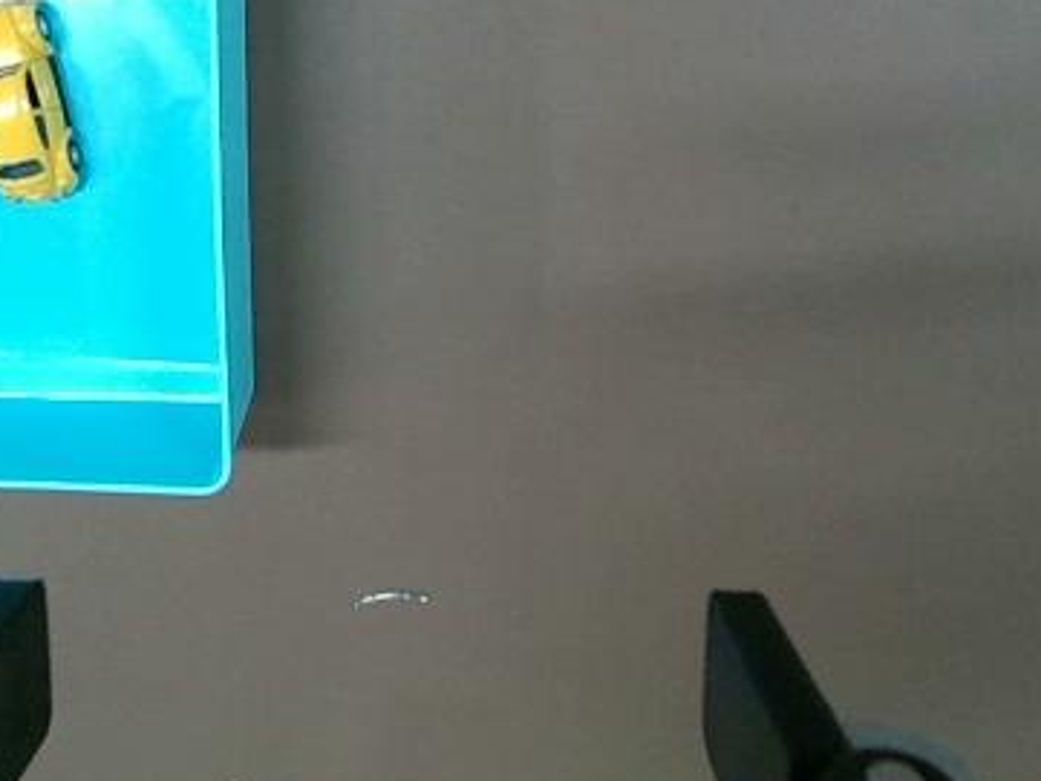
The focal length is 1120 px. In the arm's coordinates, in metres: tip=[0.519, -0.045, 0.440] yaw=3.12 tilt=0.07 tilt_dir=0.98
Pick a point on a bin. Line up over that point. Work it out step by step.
Bin: at (232, 159)
Spot straight below the gripper: (461, 226)
Offset right in the image: about -0.110 m
Offset up in the image: about 0.043 m
Image right, in the arm's axes = (cos(yaw), sin(yaw)) = (cos(3.12), sin(3.12)) = (-1.000, 0.022)
Image up, in the arm's axes = (-sin(yaw), cos(yaw)) = (-0.022, -1.000)
Move = offset right * image right + offset up * image up = -0.110 * (-1.000, 0.022) + 0.043 * (-0.022, -1.000) = (0.109, -0.045) m
New position = tip + move = (0.519, -0.045) + (0.109, -0.045) = (0.628, -0.090) m
Length of the move = sqrt(0.109^2 + (-0.045)^2) = 0.118 m
Lined up already (within 0.02 m)? 0.118 >= 0.02, so no
